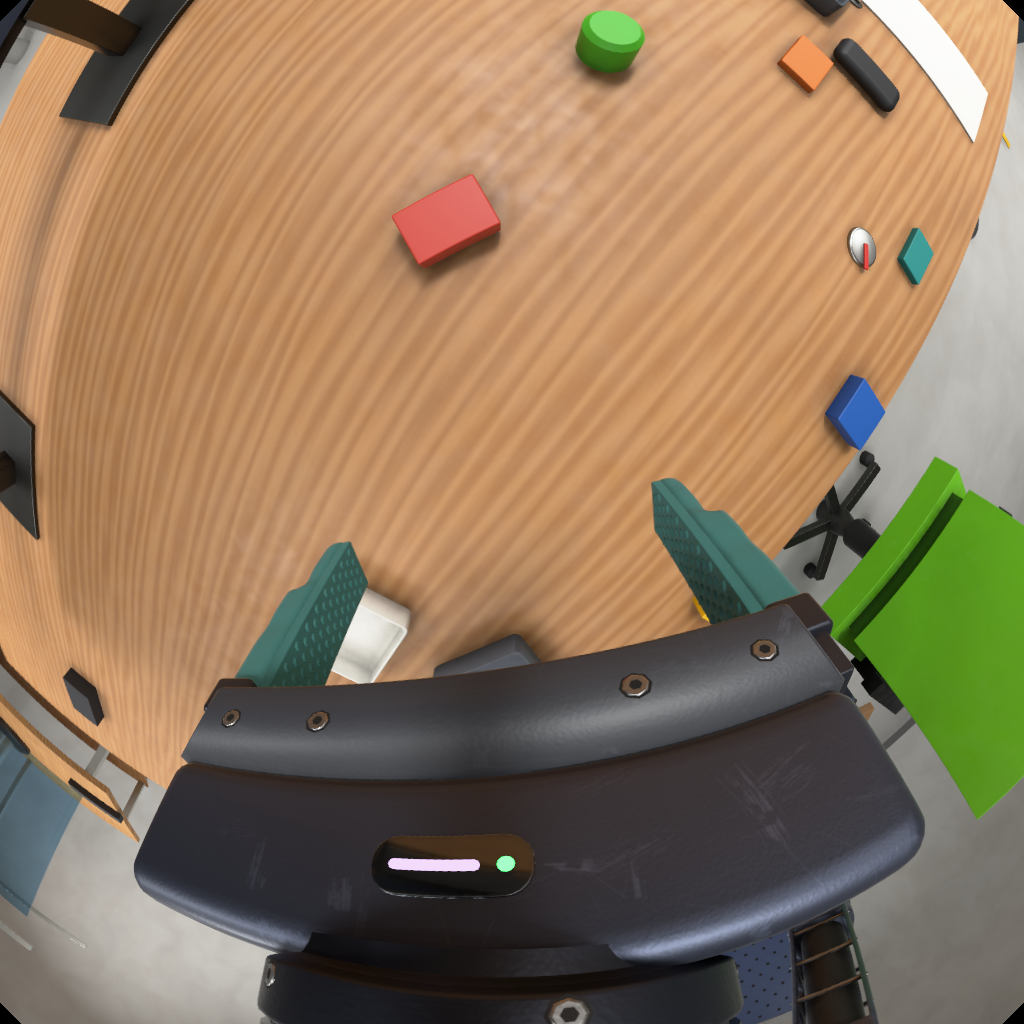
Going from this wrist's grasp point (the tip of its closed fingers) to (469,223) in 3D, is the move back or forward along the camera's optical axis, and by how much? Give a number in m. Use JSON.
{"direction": "forward", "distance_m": 0.152}

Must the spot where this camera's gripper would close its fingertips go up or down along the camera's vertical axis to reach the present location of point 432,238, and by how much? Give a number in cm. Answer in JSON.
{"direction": "up", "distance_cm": 24.2}

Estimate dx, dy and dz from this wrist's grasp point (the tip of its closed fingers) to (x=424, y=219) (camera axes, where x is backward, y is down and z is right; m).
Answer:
(-0.149, -0.259, -0.071)

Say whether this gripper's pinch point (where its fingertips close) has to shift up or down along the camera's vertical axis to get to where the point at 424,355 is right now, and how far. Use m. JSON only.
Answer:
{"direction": "up", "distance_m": 0.159}

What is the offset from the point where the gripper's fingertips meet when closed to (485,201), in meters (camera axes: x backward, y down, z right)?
(-0.143, -0.272, -0.018)

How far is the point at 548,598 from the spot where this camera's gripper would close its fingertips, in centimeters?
38.0

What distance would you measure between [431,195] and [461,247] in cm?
5.7

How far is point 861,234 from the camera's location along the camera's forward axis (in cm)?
30.5

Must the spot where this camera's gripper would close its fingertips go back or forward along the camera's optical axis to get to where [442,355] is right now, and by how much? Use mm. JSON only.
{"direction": "forward", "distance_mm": 236}

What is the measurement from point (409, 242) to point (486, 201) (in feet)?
0.246

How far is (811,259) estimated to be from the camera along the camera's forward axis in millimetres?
333

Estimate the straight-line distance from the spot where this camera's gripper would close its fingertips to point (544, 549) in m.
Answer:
0.337

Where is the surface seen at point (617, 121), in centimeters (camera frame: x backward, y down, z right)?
(-28.1, -37.6, 10.2)

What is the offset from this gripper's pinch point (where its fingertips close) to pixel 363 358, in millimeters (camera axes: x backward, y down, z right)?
(-233, -160, -143)

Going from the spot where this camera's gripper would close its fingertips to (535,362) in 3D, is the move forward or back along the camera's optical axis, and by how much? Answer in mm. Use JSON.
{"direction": "forward", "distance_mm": 241}

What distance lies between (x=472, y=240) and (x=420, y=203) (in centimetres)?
5.8

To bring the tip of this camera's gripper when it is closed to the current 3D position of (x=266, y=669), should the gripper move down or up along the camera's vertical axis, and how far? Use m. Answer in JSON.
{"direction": "down", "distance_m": 0.032}

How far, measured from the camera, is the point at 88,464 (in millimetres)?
415

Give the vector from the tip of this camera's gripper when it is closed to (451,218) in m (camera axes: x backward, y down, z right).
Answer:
(-0.149, -0.258, -0.047)

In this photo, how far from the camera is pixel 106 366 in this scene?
0.358 metres
